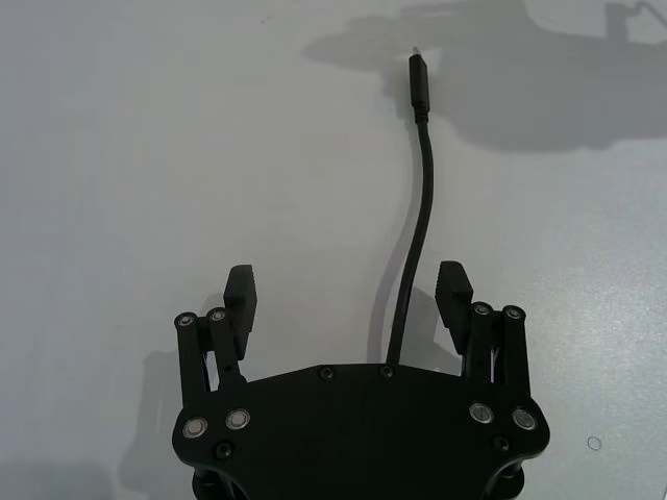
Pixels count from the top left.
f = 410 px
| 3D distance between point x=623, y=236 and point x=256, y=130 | 20.1 centimeters |
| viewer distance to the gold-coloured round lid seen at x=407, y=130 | Not in this picture |
